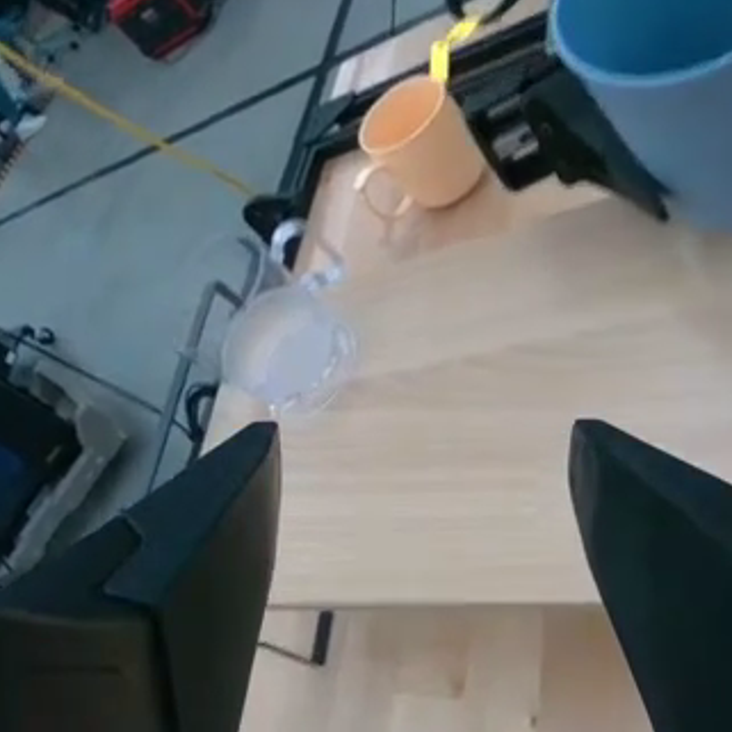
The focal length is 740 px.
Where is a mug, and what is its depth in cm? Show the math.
Position in the image: (418, 142)
Edges: (382, 97), (437, 207)
Size in the image = √((437 − 382)² + (207 − 97)²) = 123 px
True size ≈ 10.9 cm
Distance from the camera = focal length × true size ÷ size in the image = 740 × 10.9 ÷ 123 = 65.6 cm
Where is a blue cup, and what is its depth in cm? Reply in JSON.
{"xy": [687, 17], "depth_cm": 26.8}
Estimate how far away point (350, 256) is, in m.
0.709
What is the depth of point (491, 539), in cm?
30.6
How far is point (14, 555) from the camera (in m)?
2.077
